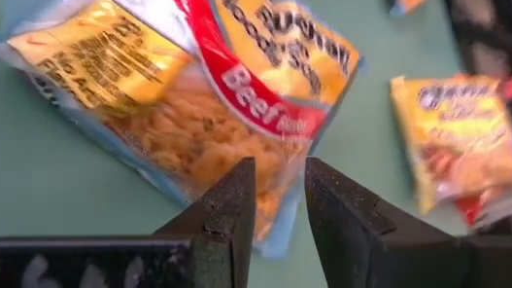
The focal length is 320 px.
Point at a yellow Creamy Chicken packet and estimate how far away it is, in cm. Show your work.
Pixel: (468, 156)
Endpoints: (449, 79), (477, 192)
Span in the image = sqrt((477 - 449)^2 + (192 - 79)^2) = 116 px
True span: about 10.8 cm
Distance = focal length * true span / span in the image = 320 * 10.8 / 116 = 29.8 cm
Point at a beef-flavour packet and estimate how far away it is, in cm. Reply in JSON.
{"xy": [179, 55], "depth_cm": 9.5}
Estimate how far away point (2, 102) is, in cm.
9.9
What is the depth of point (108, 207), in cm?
10.9
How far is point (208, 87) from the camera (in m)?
0.101
